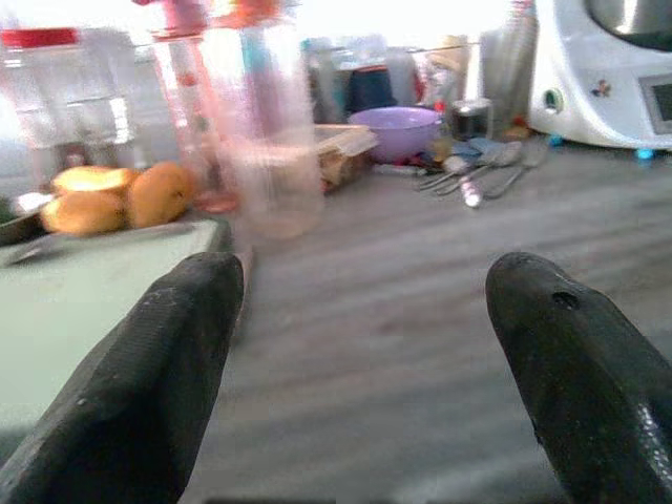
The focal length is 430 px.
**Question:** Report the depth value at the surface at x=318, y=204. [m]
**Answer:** Looks like 0.454 m.

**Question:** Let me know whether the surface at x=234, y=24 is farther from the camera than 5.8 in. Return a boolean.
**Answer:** True

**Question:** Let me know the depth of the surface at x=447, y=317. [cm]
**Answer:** It's roughly 28.7 cm from the lens.

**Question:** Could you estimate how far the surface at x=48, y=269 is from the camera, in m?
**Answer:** Its depth is about 0.386 m.

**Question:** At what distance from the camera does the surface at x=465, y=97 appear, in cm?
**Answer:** Roughly 71.8 cm from the viewpoint.

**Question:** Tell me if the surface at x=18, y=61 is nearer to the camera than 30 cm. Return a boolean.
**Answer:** False

